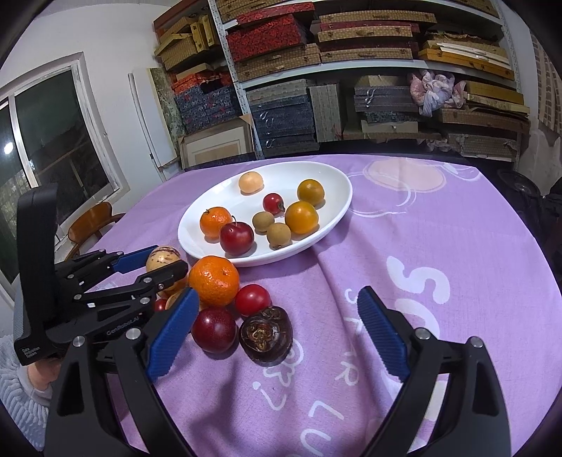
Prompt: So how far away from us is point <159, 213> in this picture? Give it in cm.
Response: 46.5 cm

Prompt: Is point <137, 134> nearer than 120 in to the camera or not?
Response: Yep

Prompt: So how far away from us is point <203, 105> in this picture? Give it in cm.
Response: 137.1 cm

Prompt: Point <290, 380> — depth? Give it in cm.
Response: 13.4 cm

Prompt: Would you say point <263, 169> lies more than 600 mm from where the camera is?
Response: Nope

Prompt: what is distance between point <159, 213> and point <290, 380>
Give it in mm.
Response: 469 mm

